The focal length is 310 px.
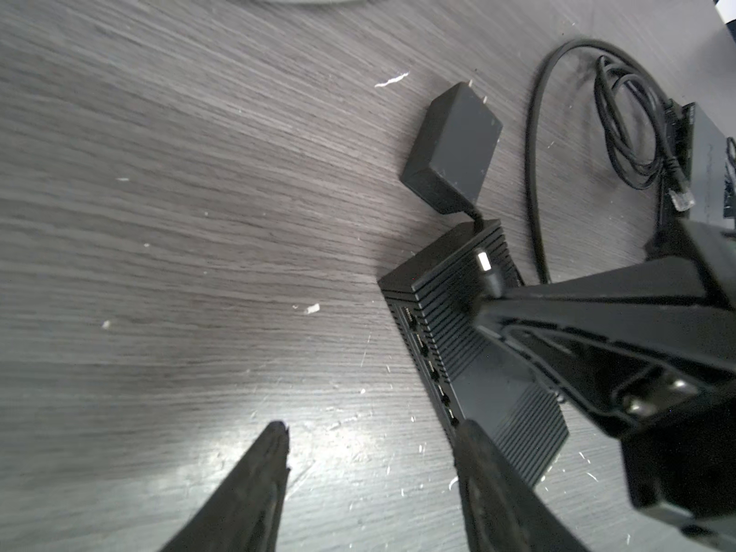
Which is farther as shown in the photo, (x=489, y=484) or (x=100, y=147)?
(x=100, y=147)

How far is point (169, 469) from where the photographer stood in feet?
0.379

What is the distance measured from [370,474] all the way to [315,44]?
0.636 feet

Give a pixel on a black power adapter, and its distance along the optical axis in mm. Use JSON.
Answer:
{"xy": [451, 148], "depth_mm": 145}

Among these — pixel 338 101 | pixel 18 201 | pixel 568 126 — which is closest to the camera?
pixel 18 201

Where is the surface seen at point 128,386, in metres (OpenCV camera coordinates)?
(-0.083, 0.036, 0.109)

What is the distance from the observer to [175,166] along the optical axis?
0.113 metres

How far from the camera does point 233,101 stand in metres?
0.121

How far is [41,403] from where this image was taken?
99 millimetres

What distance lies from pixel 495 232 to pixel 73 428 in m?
0.185

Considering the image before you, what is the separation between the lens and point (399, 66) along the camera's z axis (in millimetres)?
159

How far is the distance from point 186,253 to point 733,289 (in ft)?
0.651

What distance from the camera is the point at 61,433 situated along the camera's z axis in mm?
101

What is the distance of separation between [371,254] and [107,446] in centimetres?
12.0

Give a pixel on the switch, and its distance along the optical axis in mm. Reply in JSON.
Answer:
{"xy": [476, 353], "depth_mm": 154}

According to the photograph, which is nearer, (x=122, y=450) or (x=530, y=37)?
(x=122, y=450)

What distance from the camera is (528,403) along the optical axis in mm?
173

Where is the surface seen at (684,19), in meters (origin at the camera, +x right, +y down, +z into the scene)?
(0.377, -0.286, 0.353)

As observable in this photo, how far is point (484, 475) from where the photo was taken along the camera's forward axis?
0.231 ft
